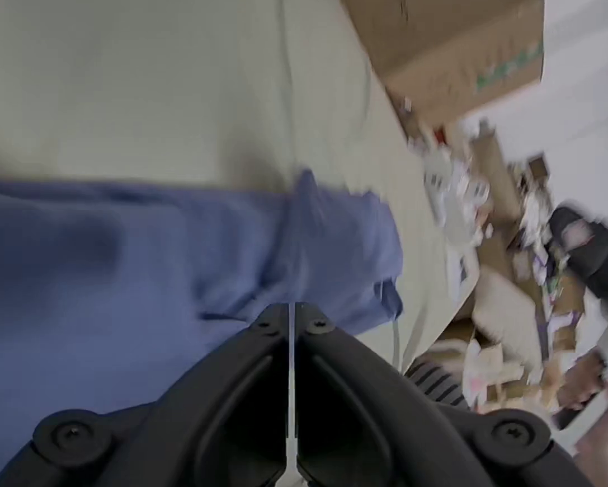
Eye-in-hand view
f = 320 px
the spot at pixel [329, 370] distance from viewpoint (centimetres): 8.0
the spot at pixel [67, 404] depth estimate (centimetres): 13.0
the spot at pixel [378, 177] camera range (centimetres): 53.3
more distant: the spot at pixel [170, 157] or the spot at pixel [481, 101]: spot at pixel [481, 101]
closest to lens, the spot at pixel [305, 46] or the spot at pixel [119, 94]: spot at pixel [119, 94]
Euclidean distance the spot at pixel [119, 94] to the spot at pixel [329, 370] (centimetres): 22.3
